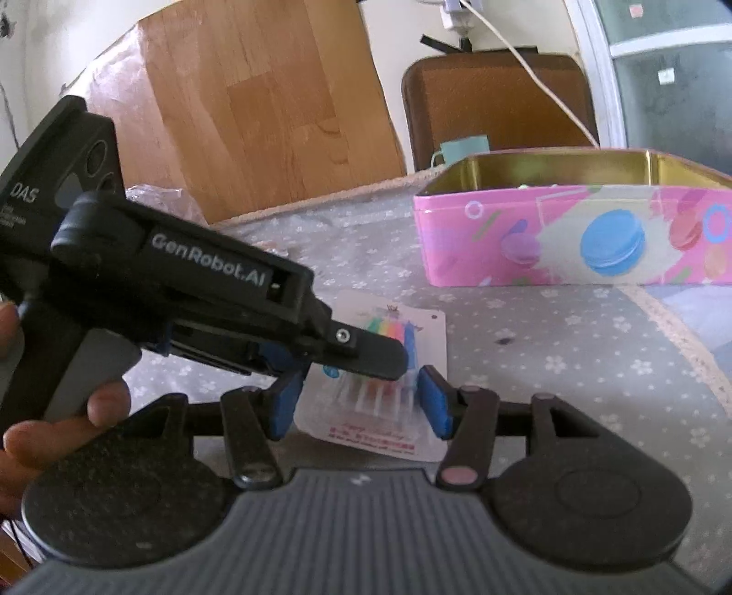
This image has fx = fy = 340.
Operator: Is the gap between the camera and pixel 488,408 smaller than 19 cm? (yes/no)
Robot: Yes.
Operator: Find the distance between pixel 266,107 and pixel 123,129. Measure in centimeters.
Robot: Roughly 32.8 cm.
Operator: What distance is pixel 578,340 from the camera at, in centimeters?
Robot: Close to 15.5 cm.
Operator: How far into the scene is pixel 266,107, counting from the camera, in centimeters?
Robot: Estimated at 51.4 cm.
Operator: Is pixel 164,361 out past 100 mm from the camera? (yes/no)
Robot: Yes.
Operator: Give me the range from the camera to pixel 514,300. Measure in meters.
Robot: It's roughly 0.207 m from the lens.
